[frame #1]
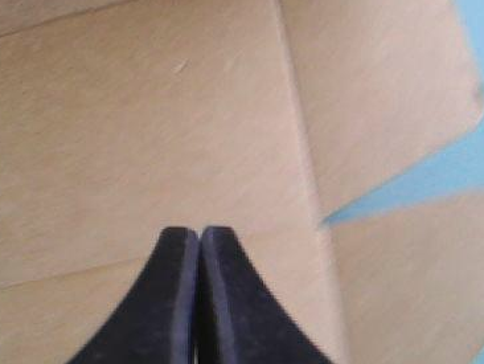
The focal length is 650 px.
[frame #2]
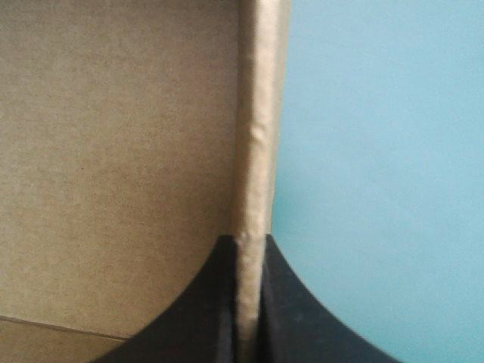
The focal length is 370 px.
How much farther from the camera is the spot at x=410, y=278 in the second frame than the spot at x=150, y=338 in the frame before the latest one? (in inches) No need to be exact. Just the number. 6
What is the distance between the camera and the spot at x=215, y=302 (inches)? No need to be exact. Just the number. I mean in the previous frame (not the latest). 4
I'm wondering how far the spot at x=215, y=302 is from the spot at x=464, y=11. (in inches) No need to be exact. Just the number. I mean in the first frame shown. 22
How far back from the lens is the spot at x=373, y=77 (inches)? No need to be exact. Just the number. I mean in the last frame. 9
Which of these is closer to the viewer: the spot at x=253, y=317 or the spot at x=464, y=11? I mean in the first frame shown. spot at x=253, y=317
